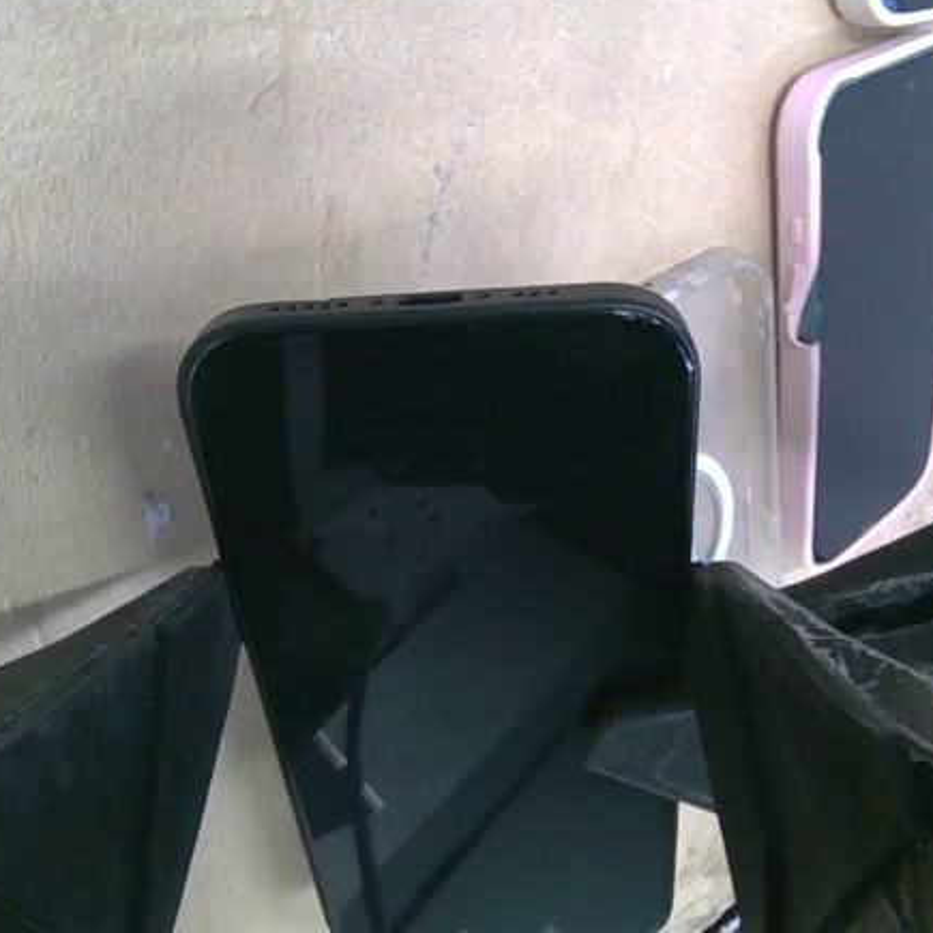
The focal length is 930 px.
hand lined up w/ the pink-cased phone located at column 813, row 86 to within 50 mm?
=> no
